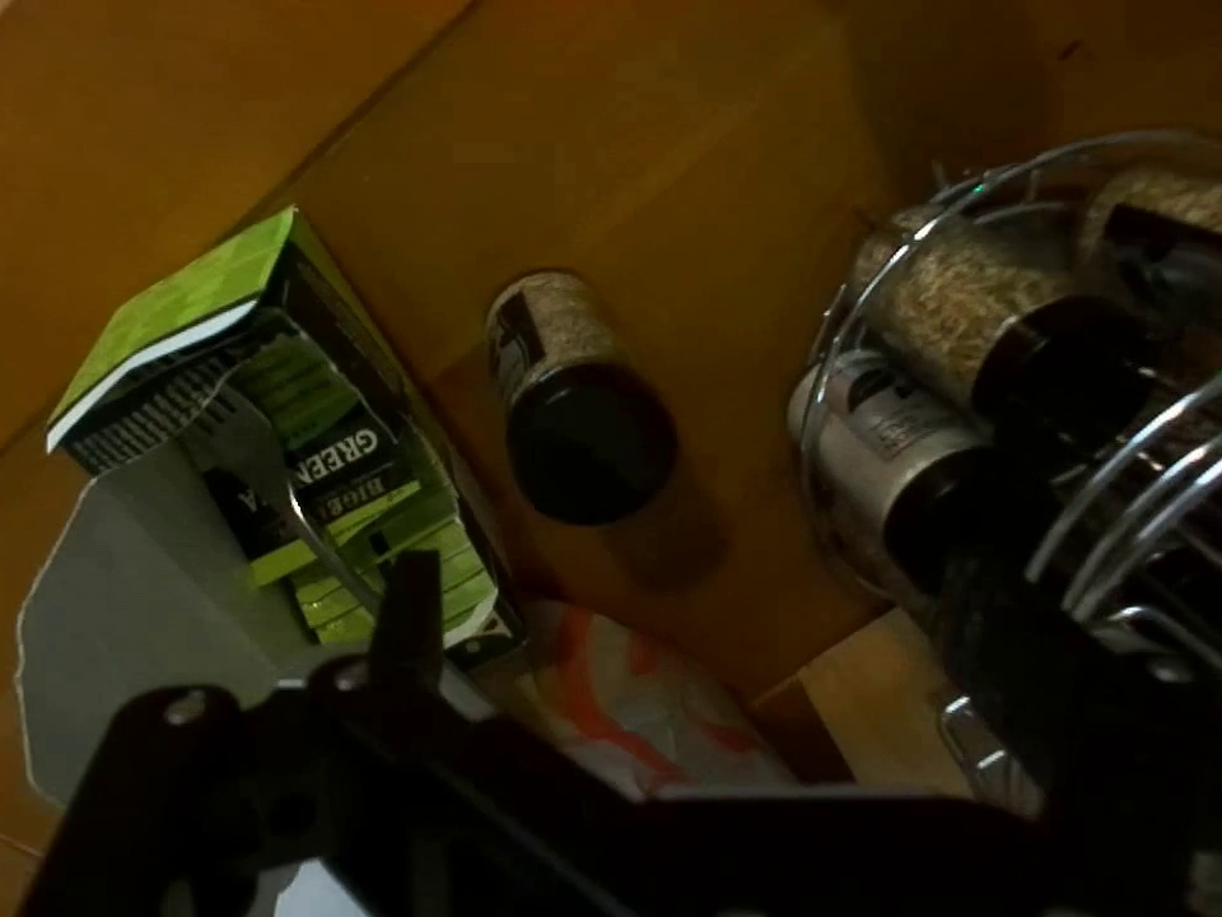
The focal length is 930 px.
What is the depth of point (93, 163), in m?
0.276
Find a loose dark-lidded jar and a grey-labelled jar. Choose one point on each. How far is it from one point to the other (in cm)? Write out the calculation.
Loose dark-lidded jar: at (565, 330), depth ≈ 25.6 cm
Grey-labelled jar: at (876, 427), depth ≈ 27.9 cm
Difference in the image plane ≈ 9.7 cm
Depth difference = 27.9 - 25.6 = 2.3 cm
Total distance = √(difference in the image plane² + depth difference²) = √(9.7² + 2.3²) = 10.0 cm
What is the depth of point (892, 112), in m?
0.295
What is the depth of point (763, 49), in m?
0.280
